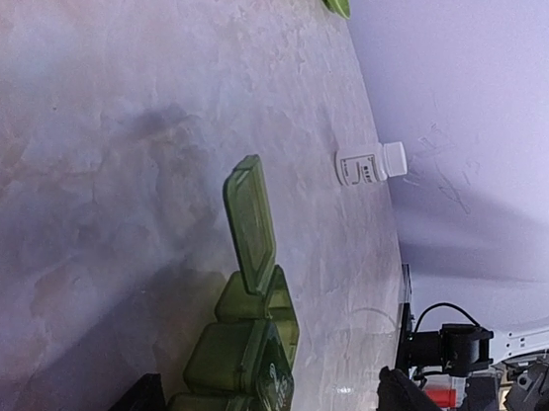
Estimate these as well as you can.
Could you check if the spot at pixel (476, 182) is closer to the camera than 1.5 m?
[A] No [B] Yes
[B] Yes
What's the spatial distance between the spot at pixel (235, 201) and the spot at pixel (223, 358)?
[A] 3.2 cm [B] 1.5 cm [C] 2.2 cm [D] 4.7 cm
[D] 4.7 cm
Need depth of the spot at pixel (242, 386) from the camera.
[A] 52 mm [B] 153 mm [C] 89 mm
[C] 89 mm
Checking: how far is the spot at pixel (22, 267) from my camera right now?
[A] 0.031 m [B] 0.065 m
[B] 0.065 m
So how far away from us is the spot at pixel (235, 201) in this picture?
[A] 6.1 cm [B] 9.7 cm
[B] 9.7 cm
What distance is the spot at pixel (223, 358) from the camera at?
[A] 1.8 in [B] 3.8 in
[B] 3.8 in
